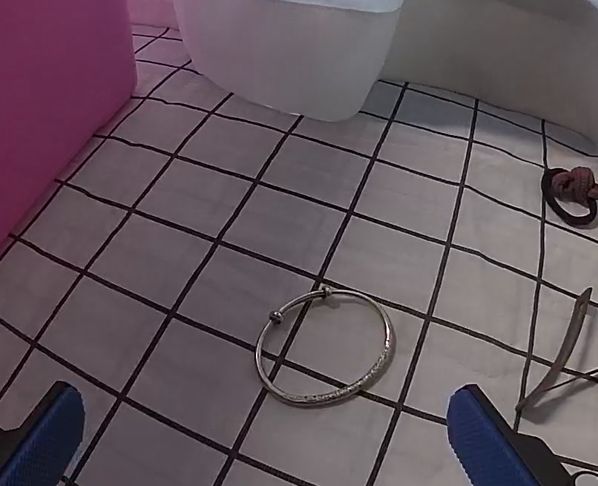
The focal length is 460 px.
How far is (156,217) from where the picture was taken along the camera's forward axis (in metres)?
0.204

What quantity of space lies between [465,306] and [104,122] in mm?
215

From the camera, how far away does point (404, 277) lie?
18.8 cm

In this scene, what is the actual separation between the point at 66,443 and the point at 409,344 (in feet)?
0.414

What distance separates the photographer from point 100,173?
22.0 cm

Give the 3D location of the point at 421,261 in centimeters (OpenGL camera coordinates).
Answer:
(5.4, -0.8, -19.3)

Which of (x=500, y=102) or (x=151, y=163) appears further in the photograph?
(x=500, y=102)

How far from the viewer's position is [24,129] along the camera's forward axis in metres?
0.173

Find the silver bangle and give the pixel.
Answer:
(324, 347)

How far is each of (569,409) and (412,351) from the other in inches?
2.89

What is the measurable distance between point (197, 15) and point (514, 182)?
0.659 ft

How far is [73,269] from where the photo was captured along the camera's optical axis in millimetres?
185

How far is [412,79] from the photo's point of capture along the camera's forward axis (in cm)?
27.9

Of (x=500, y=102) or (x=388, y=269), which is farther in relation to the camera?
(x=500, y=102)

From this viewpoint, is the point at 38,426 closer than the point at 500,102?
Yes

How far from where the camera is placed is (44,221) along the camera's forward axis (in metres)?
0.200

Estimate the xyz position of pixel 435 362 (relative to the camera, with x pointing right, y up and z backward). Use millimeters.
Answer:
(53, -45, -166)

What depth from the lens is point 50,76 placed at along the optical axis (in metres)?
0.176
